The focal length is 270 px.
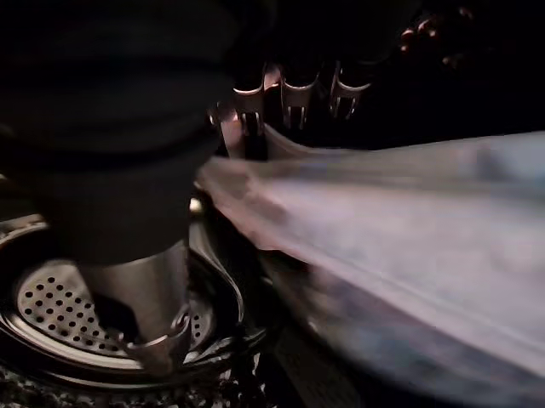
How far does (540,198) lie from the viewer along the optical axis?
0.093 m

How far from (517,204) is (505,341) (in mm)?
53

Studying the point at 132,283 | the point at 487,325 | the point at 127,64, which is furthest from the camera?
the point at 487,325

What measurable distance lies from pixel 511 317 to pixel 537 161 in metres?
0.059

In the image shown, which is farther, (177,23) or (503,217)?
(503,217)

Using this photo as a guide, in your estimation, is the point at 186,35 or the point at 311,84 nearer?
the point at 186,35

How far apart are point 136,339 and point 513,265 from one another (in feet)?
0.432

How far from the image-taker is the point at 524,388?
105mm

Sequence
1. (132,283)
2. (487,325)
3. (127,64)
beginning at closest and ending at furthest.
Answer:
(127,64) → (132,283) → (487,325)

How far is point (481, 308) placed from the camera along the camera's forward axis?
104 millimetres

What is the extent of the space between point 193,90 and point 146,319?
0.068 meters

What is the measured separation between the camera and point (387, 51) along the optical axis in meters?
0.079

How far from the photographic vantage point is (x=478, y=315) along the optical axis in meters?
0.105

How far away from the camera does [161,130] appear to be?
0.177ft

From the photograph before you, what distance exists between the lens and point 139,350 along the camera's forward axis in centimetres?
9.0

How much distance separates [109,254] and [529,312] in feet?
0.464

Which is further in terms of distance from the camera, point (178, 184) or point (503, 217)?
point (503, 217)

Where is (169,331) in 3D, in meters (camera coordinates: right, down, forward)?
(-0.030, 0.039, 0.091)

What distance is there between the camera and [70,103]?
45 mm

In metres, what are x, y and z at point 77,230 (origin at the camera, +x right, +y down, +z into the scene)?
(-0.042, 0.003, 0.062)

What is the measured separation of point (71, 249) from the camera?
0.067 meters

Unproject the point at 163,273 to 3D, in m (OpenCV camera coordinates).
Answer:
(-0.027, 0.016, 0.077)
